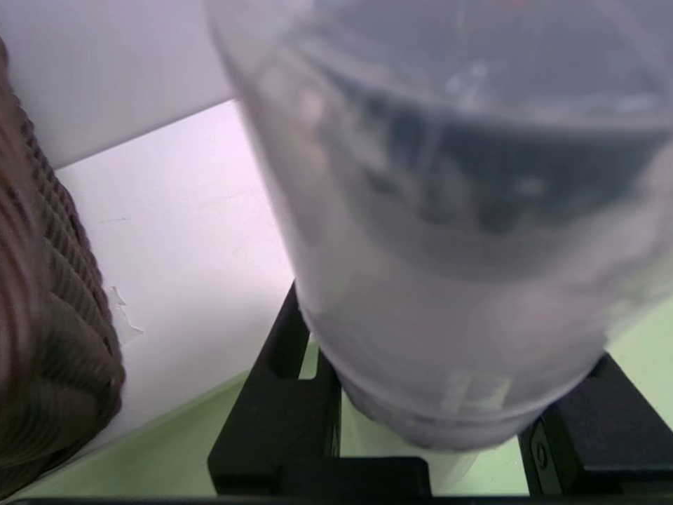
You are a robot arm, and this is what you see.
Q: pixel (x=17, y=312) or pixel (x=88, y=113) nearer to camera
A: Pixel (x=17, y=312) is nearer the lens.
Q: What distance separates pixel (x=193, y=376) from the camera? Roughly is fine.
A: 19 cm.
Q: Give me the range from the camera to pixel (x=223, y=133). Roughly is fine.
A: Somewhere near 26 cm.
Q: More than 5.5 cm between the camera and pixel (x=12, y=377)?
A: yes
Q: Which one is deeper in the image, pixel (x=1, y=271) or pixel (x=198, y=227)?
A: Looks like pixel (x=198, y=227).
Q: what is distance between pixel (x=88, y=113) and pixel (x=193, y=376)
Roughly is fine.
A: Roughly 16 cm in a straight line.
